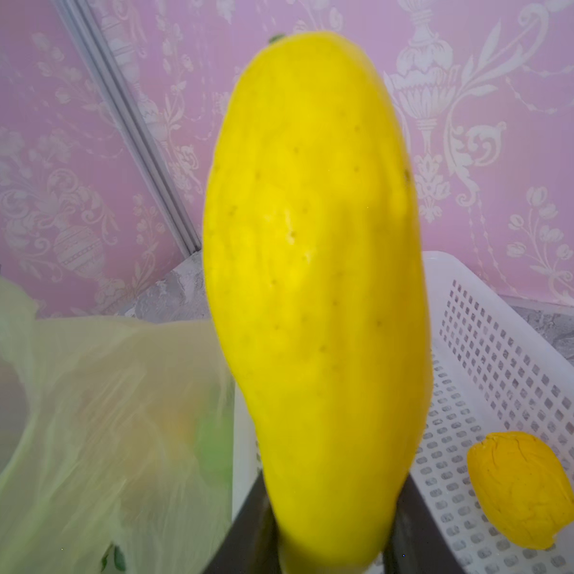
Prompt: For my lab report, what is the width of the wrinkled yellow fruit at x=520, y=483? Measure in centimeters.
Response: 6.3 centimeters

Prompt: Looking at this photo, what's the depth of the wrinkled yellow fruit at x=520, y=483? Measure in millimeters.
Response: 229 millimeters

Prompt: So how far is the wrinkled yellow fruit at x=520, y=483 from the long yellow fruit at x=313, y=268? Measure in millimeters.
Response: 264 millimeters

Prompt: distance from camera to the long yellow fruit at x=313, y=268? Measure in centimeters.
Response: 5.0 centimeters

